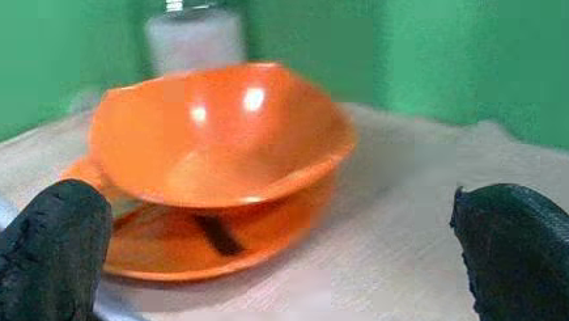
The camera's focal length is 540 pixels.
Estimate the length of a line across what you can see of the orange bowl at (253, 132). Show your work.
Real size ≈ 18.0 cm
Opposite edges: (94, 156), (347, 119)
Size in pixels = √((347 - 94)² + (156 - 119)²) = 256 px
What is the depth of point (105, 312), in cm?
31.7
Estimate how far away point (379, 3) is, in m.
0.469
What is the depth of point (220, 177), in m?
0.411
